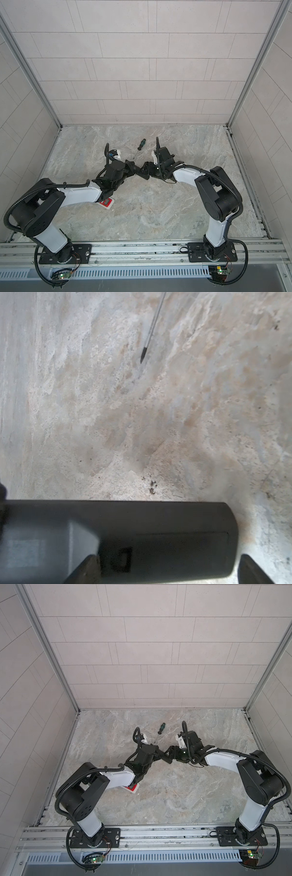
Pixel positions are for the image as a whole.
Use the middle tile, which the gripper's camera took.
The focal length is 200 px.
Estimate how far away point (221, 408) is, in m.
0.132
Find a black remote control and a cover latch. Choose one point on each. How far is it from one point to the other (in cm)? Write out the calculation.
Black remote control: at (135, 538), depth ≈ 10.1 cm
Cover latch: at (121, 560), depth ≈ 10.0 cm
Gap in the image plane ≈ 1.2 cm
Depth gap = 10.1 − 10.0 = 0.1 cm
Distance = √(gap in the image plane² + depth gap²) = √(1.2² + 0.1²) = 1.2 cm
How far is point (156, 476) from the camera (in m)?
0.167
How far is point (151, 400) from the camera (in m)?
0.170
